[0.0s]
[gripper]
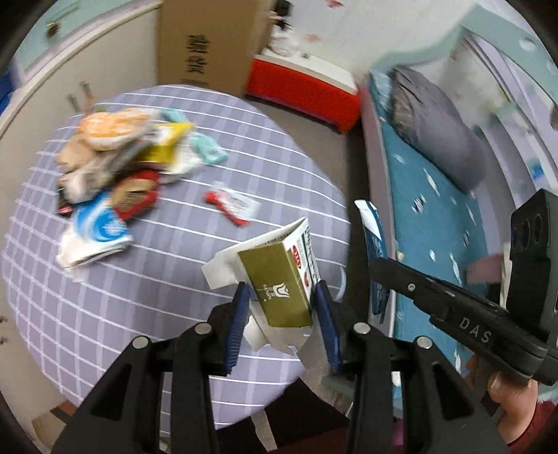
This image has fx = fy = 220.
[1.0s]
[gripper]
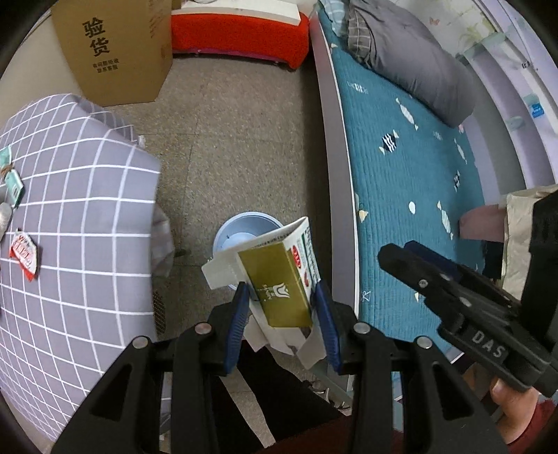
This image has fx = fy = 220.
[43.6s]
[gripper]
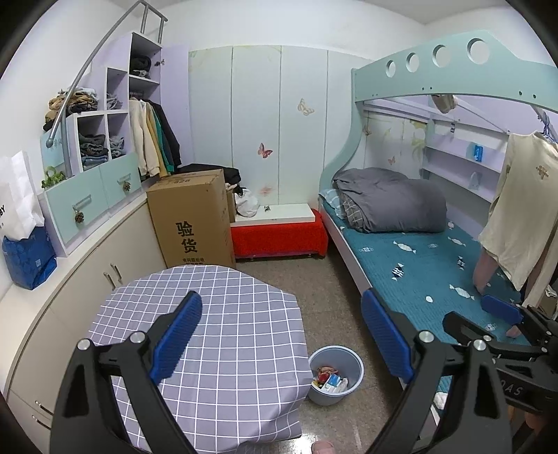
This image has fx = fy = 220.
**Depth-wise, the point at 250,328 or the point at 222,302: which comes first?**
point at 250,328

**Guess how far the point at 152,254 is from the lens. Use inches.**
46.9

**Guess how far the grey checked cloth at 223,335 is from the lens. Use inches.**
17.0

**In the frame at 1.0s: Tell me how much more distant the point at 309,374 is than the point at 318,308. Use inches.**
31.0

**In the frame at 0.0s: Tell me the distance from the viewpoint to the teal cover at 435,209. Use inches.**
35.9

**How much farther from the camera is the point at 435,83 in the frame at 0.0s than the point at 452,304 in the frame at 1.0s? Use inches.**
37.6

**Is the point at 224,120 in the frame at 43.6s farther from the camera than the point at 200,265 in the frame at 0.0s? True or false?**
True

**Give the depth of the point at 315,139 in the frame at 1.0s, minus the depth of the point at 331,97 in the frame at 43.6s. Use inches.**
-18.5

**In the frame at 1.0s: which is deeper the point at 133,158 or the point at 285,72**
point at 285,72

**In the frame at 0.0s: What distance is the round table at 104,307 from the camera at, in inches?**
7.0

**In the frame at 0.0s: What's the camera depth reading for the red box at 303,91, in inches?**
45.2

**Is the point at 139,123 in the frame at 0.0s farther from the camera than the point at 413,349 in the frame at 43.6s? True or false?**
True

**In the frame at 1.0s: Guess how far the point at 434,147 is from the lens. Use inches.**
30.5

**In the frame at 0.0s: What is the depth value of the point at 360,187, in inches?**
52.6

